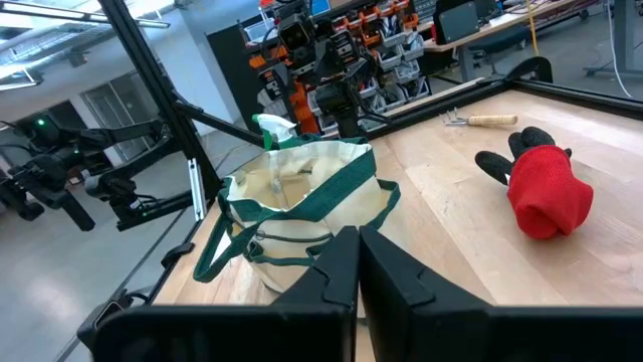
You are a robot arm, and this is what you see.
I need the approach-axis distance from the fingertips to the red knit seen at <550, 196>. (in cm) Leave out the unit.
16.3

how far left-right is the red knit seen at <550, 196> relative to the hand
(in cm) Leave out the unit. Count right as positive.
18.8

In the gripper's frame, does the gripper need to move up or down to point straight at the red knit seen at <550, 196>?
down

